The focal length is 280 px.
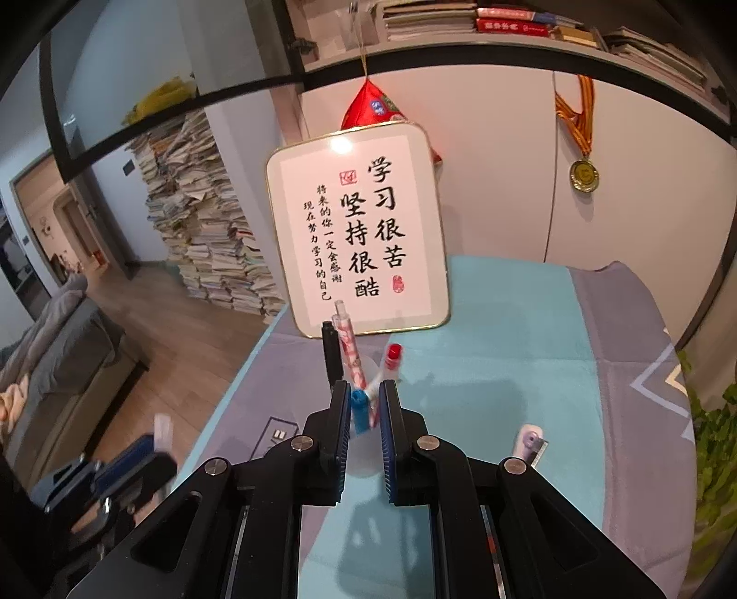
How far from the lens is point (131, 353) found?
3.435 ft

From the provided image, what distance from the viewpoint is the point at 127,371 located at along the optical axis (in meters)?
1.017

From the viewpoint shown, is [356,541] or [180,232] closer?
[356,541]

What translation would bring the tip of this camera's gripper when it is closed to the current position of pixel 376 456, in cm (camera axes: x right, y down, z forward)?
(0.8, 9.0, 10.3)

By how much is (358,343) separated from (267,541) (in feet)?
0.970

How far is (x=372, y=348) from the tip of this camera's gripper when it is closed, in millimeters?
199

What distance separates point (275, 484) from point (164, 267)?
2.729 m

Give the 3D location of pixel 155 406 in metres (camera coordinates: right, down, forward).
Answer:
(-0.954, 0.413, 0.974)

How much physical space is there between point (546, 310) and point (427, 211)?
0.194 m

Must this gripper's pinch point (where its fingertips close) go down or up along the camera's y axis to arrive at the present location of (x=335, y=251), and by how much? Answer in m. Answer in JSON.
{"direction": "up", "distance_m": 0.108}

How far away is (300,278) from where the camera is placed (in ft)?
1.084

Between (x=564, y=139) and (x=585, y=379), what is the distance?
416mm

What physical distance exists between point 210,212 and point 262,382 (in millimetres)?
876

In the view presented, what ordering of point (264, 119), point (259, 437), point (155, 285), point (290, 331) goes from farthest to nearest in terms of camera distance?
point (155, 285)
point (264, 119)
point (290, 331)
point (259, 437)

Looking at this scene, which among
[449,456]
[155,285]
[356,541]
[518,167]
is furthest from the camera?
[155,285]

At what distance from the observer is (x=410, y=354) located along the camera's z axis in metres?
0.310

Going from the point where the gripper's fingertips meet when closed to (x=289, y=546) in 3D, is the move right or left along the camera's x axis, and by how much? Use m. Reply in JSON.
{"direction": "left", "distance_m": 0.017}

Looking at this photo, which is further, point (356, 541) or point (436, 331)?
point (436, 331)

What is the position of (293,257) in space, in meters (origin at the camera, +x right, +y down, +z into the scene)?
(-0.086, -0.067, 0.323)

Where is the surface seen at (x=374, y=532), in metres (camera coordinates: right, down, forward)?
(0.007, 0.180, 0.183)

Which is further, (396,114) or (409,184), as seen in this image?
(396,114)

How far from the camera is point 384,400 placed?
106 mm

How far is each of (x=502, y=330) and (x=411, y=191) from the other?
0.187 metres

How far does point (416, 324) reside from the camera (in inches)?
12.91

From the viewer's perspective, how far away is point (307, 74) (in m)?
0.444

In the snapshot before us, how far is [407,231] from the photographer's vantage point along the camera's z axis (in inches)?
11.60

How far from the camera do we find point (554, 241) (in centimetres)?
49.1
